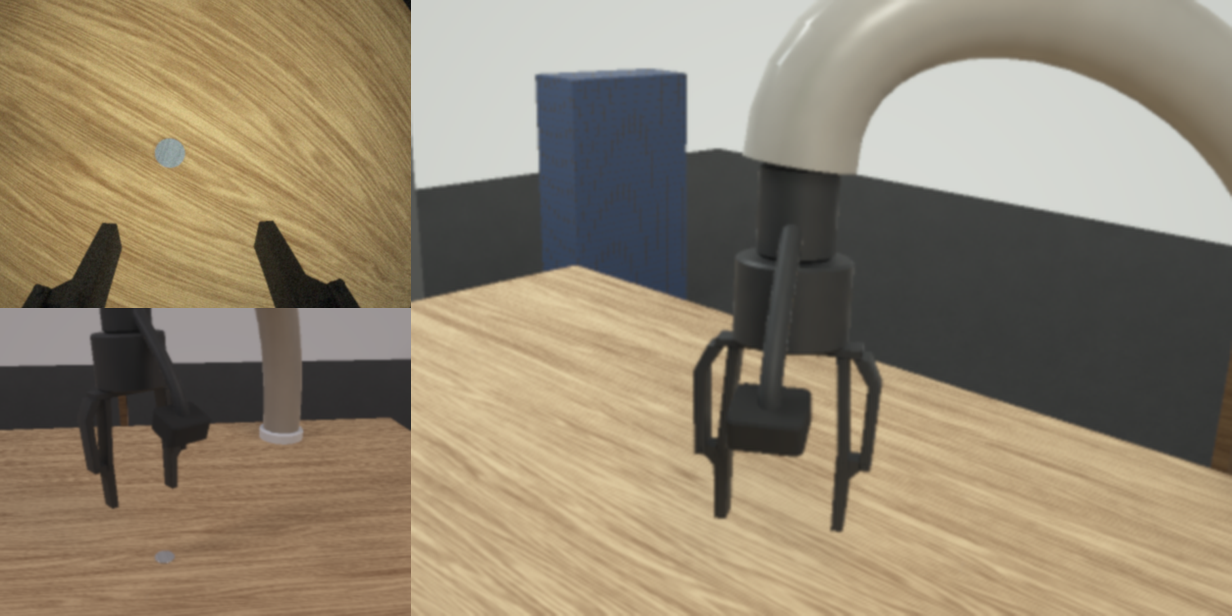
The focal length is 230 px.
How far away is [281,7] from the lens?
15.9cm

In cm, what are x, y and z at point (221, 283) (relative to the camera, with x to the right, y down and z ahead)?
(2.1, 14.5, 22.9)

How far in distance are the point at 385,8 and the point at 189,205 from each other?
0.305m

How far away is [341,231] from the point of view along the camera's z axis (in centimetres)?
23.0

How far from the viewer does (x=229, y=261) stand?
22.1 centimetres

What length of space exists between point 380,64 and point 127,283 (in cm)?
36.7

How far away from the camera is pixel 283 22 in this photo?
0.163 metres

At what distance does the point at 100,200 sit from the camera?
0.615 feet

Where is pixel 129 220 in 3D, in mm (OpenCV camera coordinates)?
(-69, 61, 196)

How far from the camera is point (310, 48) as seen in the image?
17.1 cm

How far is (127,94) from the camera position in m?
0.166

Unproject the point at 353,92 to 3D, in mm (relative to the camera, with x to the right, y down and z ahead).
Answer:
(146, -59, 186)

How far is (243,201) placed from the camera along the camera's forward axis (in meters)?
0.202

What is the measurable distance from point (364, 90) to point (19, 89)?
1.079 ft

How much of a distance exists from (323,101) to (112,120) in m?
0.183

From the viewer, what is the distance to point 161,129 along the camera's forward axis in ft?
0.580
